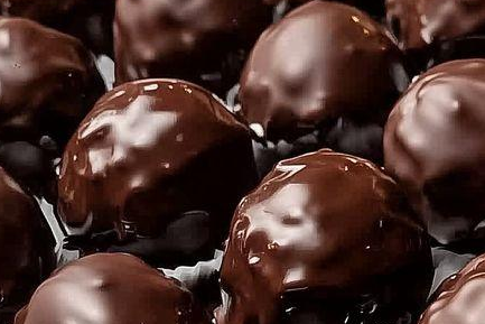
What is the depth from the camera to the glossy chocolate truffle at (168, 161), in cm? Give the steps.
Opposite edges: (56, 176), (257, 174)
Actual span across the line of sight ≈ 4.0 cm
Apparent span = √((257 − 56)² + (176 − 174)²) = 201 px
Focal length ≈ 1460 px
Depth = focal length × actual span / apparent span = 1460 × 4.0 / 201 = 29.1 cm
